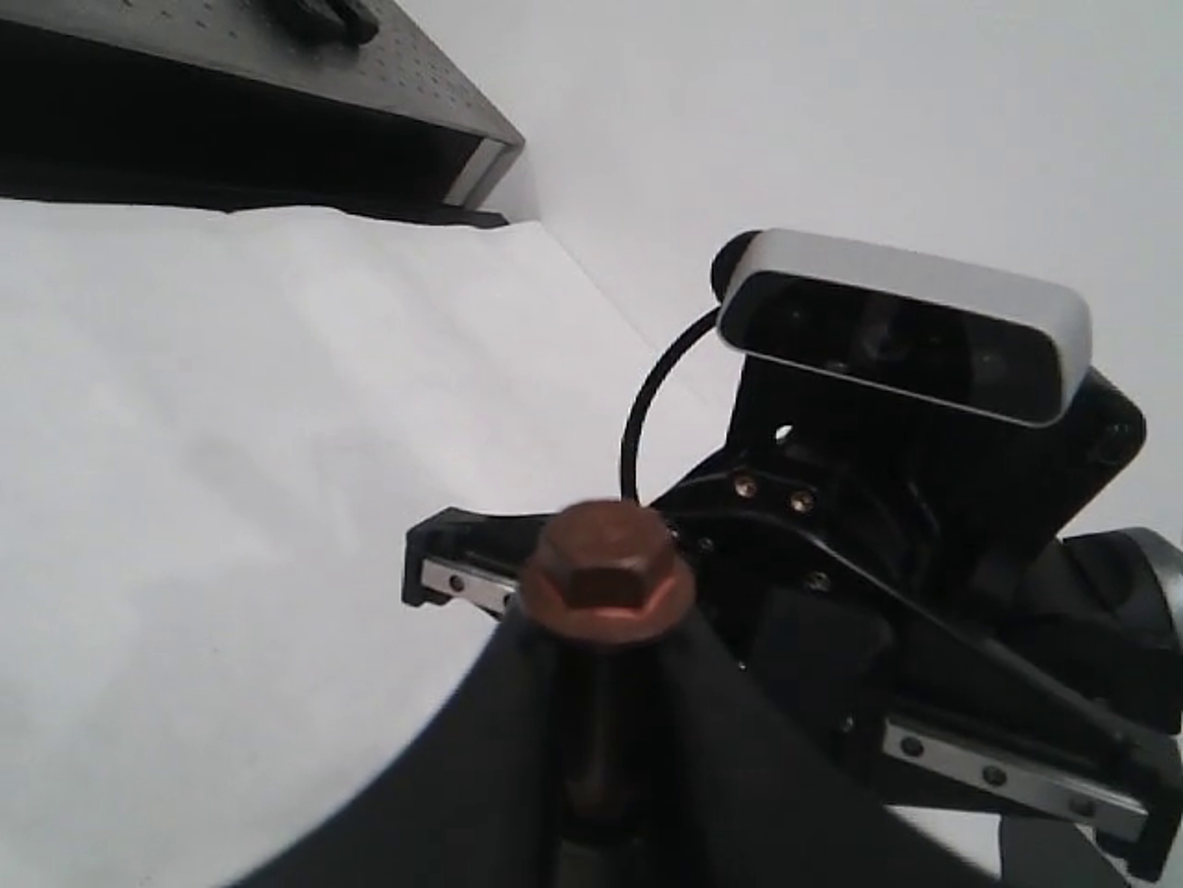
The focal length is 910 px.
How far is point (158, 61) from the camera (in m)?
0.484
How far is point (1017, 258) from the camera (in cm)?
67.5
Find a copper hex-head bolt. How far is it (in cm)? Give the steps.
Position in the image: (605, 578)
Opposite edges: (522, 573), (692, 573)
Span in the image = 692 - 522 = 170 px
Real span ≈ 1.9 cm
Depth = focal length * real span / span in the image = 910 * 1.9 / 170 = 10.2 cm
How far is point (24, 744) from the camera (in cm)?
25.9
